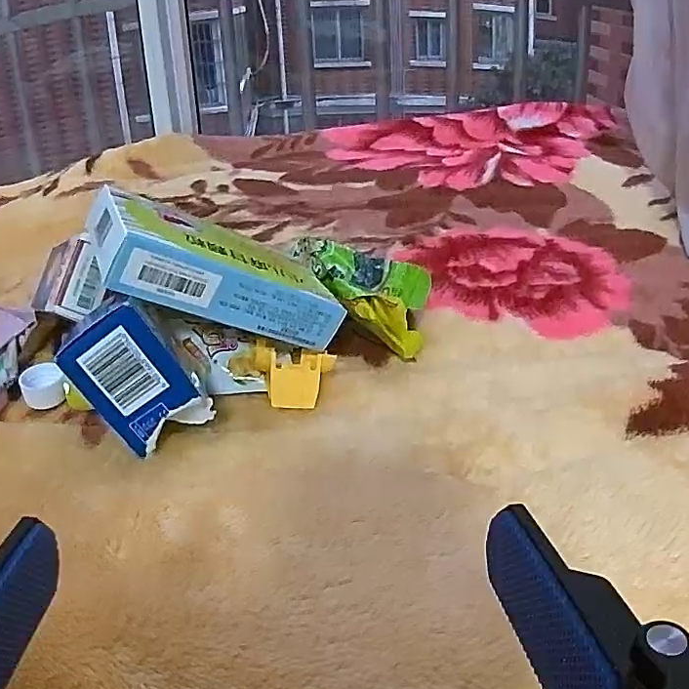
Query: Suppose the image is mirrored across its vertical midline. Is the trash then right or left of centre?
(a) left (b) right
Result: b
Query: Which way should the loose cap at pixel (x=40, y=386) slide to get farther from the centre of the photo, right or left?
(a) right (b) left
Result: b
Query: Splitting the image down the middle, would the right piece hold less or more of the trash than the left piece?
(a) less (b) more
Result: a
